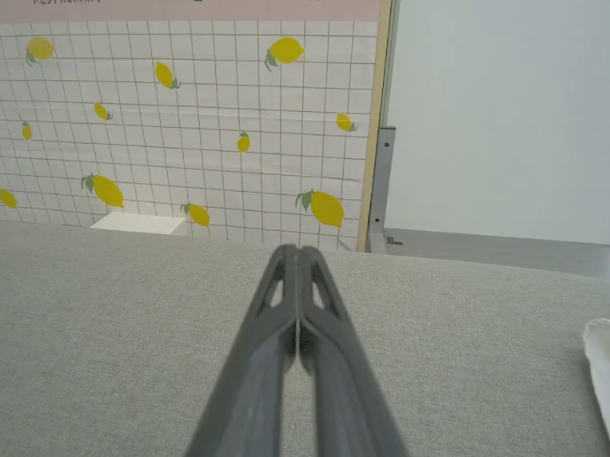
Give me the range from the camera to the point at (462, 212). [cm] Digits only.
110.2
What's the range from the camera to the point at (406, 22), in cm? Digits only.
92.0
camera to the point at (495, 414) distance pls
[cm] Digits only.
26.3
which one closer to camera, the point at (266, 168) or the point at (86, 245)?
point at (86, 245)
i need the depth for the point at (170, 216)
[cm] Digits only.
104.3
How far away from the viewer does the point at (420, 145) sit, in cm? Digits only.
103.9
